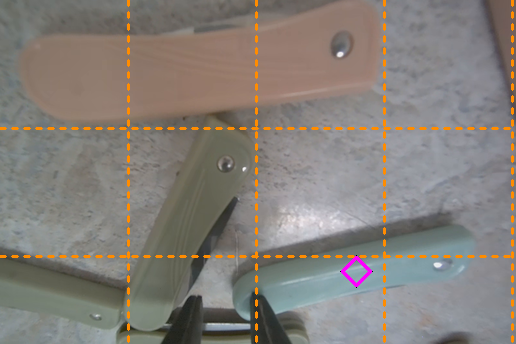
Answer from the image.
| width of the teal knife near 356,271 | 1.9 cm. |
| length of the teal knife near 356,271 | 9.9 cm. |
